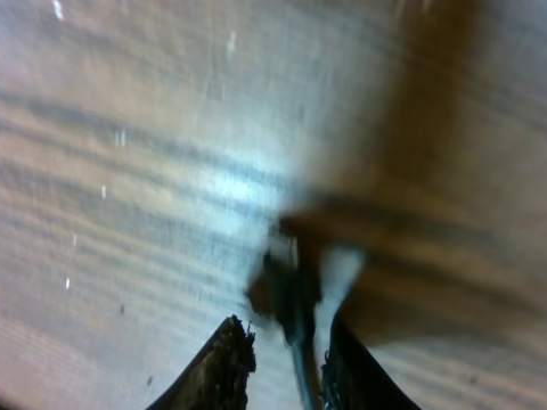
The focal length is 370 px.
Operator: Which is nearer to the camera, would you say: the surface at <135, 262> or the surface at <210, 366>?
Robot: surface at <210, 366>
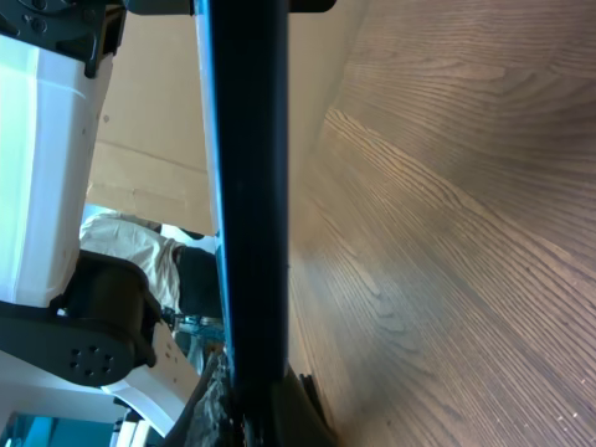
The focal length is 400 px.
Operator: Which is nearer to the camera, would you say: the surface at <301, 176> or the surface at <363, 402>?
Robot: surface at <363, 402>
